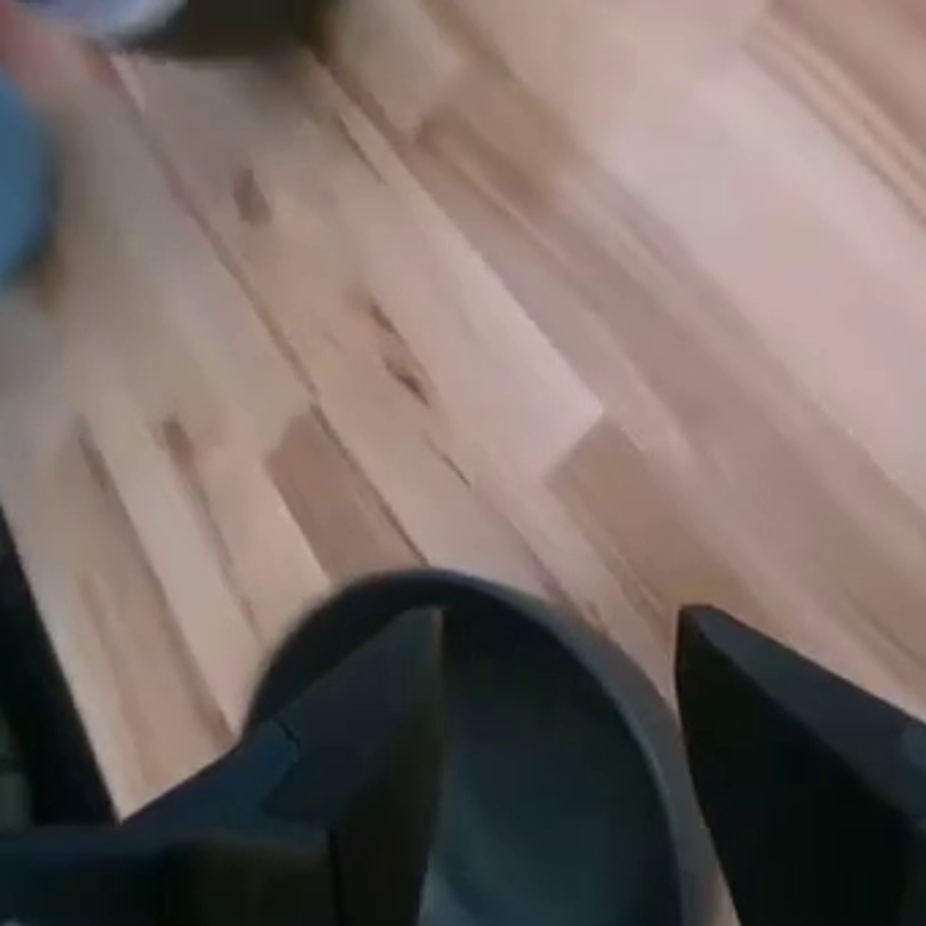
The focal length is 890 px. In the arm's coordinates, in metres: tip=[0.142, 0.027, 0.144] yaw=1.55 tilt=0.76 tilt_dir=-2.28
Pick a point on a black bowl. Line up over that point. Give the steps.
Black bowl: at (570, 856)
Spot straight below the gripper: (883, 604)
Error right in the picture: about -0.087 m
Error up in the picture: about -0.078 m
Picture right, in the arm's axes = (cos(yaw), sin(yaw)) = (cos(1.55), sin(1.55)) = (0.021, 1.000)
Picture up, in the arm's axes = (-sin(yaw), cos(yaw)) = (-1.000, 0.021)
Move = error right * picture right + error up * picture up = -0.087 * (0.021, 1.000) + (-0.078) * (-1.000, 0.021) = (0.076, -0.089) m
Goal = tip + move = (0.142, 0.027) + (0.076, -0.089) = (0.218, -0.062) m
Distance to move = sqrt(0.076^2 + (-0.089)^2) = 0.117 m
Lined up already (within 0.02 m)? 0.117 >= 0.02, so no
